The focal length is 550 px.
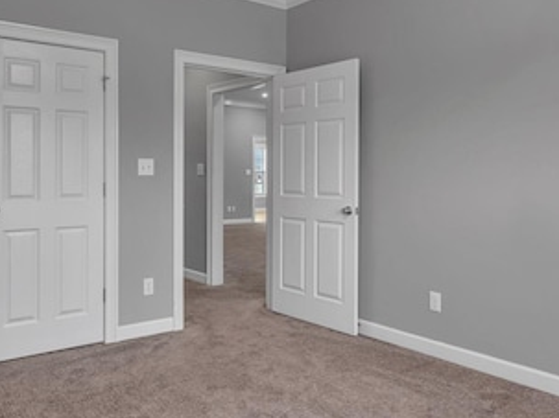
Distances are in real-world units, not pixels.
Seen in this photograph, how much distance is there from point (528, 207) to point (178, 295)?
241 cm

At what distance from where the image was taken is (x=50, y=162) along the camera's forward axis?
11.3ft

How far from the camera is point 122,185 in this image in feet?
12.4

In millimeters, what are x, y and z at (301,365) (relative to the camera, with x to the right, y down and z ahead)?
(123, 945, 3445)

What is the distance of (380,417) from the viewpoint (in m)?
2.77

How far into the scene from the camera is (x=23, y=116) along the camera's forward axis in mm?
3309

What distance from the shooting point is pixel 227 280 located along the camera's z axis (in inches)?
239

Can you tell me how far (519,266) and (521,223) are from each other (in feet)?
0.79

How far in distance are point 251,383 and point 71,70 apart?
225cm

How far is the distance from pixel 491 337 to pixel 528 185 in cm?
93

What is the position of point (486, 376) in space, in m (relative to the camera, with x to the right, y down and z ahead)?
(1.18, 0.96, 3.36)

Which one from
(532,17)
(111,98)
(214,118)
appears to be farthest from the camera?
(214,118)

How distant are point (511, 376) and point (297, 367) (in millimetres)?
1205

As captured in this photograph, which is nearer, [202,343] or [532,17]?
[532,17]

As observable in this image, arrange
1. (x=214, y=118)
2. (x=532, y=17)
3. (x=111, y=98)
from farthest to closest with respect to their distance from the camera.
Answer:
(x=214, y=118), (x=111, y=98), (x=532, y=17)

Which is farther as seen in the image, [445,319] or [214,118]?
[214,118]

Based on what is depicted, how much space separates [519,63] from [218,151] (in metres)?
3.39

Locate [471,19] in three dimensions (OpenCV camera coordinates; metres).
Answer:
(1.15, -1.16, 3.38)

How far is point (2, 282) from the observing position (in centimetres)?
330

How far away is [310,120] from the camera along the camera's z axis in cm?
425

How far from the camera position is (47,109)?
3.40m

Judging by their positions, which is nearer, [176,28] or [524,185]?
[524,185]

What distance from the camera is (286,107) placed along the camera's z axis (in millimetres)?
4457
